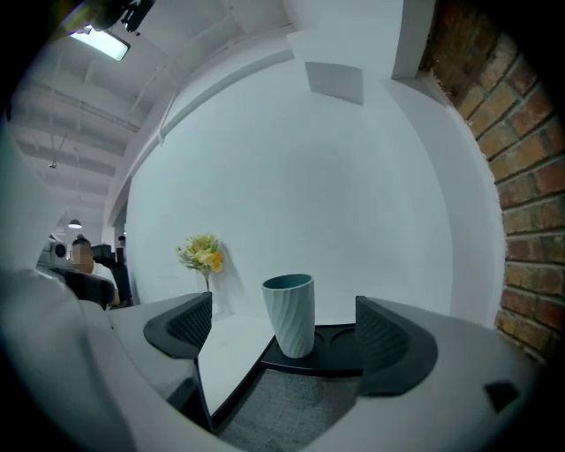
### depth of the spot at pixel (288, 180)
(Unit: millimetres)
410

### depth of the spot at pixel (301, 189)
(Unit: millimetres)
395

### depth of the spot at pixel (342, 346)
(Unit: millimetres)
166

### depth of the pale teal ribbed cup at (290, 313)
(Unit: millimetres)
162

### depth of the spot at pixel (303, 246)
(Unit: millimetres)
384

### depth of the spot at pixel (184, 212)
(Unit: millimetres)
574

